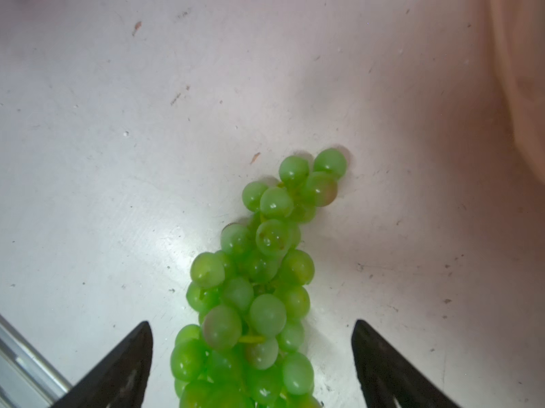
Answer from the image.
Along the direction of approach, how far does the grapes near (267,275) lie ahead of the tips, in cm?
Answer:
3.1 centimeters
